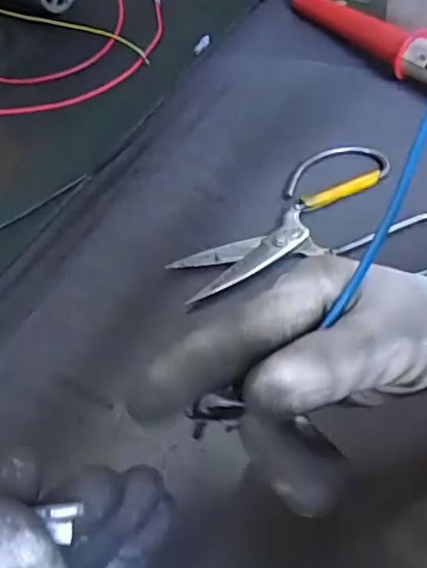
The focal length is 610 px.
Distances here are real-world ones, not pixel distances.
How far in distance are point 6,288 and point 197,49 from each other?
30.7 cm

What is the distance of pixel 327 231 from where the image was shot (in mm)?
442

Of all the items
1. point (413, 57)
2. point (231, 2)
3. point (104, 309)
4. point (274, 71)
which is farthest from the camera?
point (231, 2)

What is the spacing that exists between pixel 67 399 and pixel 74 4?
1.528 feet

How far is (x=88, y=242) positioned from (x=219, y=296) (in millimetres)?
111

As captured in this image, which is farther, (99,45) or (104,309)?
(99,45)

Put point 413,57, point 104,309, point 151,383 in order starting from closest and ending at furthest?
point 151,383 < point 104,309 < point 413,57

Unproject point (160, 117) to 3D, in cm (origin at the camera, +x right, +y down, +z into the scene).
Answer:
(-4.6, -14.3, 52.5)

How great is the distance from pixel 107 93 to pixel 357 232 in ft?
0.843

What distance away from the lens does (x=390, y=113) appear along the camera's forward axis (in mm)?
518

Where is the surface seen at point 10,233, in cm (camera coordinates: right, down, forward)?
(-15.5, -3.8, 46.2)

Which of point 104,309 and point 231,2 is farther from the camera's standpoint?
point 231,2

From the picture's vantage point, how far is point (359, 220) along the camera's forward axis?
448 millimetres

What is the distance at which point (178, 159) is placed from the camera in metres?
0.496

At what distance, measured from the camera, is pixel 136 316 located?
408mm

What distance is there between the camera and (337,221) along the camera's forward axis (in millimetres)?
449

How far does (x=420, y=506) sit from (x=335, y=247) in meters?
0.180

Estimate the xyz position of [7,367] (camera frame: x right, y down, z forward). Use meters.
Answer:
(-0.132, 0.054, 0.388)

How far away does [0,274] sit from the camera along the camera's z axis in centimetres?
43.4

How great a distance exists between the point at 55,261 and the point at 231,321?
24.7 centimetres

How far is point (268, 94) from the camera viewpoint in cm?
55.1

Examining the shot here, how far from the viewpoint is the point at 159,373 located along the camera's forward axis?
0.217 meters

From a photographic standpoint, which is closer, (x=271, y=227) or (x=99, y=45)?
(x=271, y=227)
